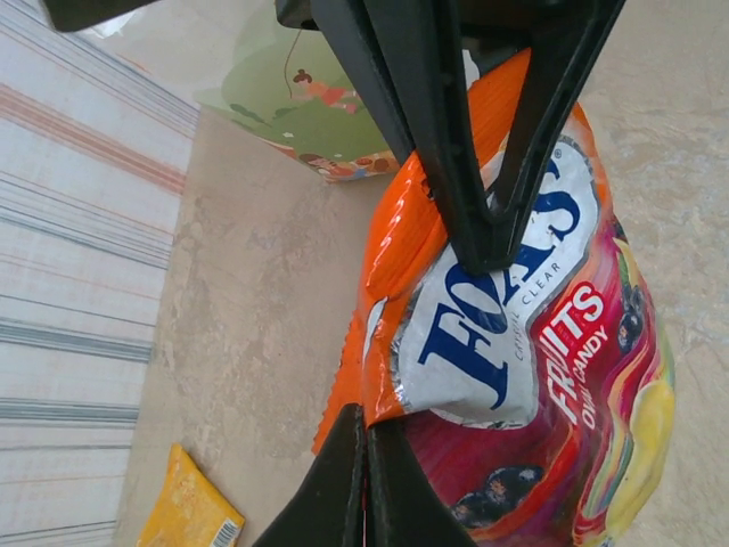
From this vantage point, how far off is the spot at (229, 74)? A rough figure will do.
27 cm
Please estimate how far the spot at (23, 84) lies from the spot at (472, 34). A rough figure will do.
64 cm
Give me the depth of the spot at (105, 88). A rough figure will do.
63 cm
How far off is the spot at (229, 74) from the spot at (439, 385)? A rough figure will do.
26 cm
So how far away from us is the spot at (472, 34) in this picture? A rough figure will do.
12 cm
